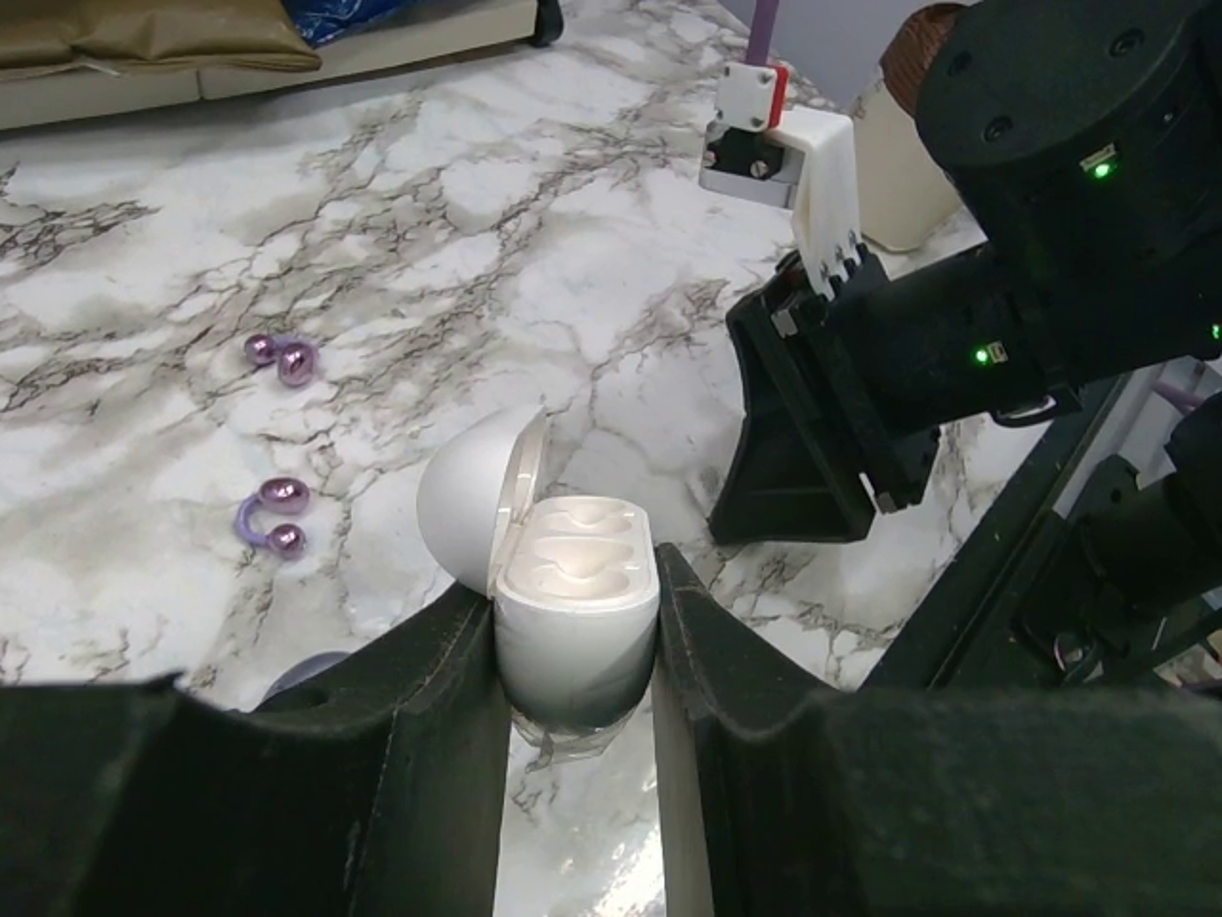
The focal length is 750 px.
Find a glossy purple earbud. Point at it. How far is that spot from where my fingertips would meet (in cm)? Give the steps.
Where the fingertips would meet: at (584, 562), depth ≈ 14.9 cm
Glossy purple earbud: at (294, 358), depth ≈ 31.3 cm
Ahead = object depth − fingertip depth = 31.3 − 14.9 = 16.4 cm
Right of the fingertips ≈ -12.8 cm
Down from the fingertips ≈ -6.5 cm
Straight-line distance = √(ahead² + right² + down²) = √(16.4² + (-12.8)² + (-6.5)²) = 21.8 cm
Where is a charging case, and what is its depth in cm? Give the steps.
Position in the image: (566, 564)
Opposite edges: (478, 423), (633, 708)
Apparent size = √((633 − 478)² + (708 − 423)²) = 324 px
Actual size ≈ 4.8 cm
Distance = focal length × actual size ÷ apparent size = 750 × 4.8 ÷ 324 = 11.1 cm
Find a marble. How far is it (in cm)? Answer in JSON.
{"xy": [489, 234], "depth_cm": 41.4}
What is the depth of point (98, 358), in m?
0.295
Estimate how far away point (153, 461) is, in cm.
28.1
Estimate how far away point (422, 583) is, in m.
0.293
